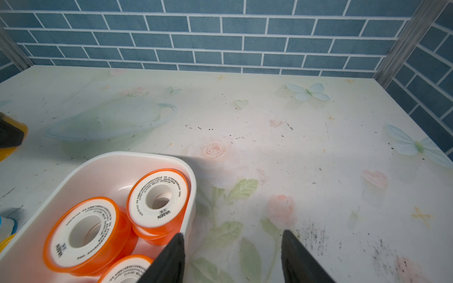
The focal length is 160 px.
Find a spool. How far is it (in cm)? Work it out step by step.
Location: (84, 227)
Edges: (67, 211), (107, 269)
Size in pixels = √((107 - 67)² + (269 - 211)²) = 70 px
Actual size ≈ 7.7 cm
Depth = focal length · actual size / size in pixels = 160 · 7.7 / 70 = 17.6 cm
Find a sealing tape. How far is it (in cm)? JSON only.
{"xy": [158, 197], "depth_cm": 21.1}
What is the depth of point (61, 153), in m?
0.31
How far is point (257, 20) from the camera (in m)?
0.43
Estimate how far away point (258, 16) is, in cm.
42.6
